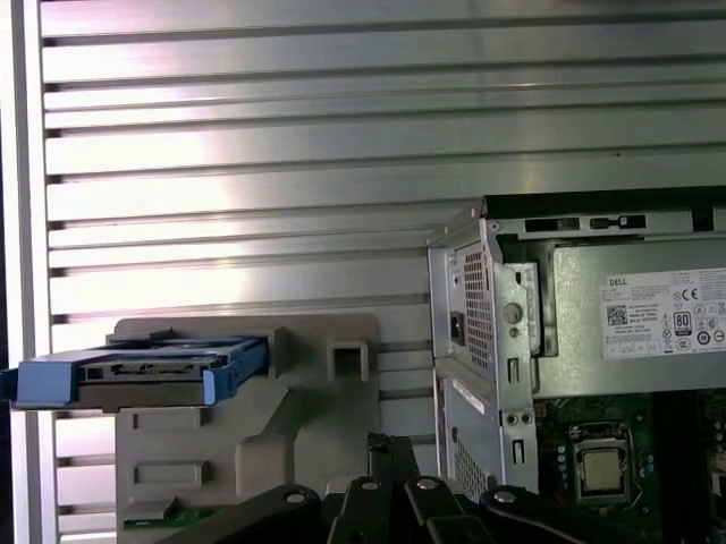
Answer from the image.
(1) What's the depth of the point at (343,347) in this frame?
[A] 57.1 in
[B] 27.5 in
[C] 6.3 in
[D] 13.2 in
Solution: [D] 13.2 in
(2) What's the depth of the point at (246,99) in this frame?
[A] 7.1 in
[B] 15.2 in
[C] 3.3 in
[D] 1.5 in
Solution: [B] 15.2 in
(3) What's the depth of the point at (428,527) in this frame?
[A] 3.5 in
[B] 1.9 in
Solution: [A] 3.5 in
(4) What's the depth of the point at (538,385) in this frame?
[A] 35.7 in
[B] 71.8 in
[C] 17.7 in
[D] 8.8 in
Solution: [D] 8.8 in
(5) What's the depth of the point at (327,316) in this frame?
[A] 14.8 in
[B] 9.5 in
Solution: [A] 14.8 in
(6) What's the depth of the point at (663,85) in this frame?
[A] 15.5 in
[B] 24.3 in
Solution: [A] 15.5 in
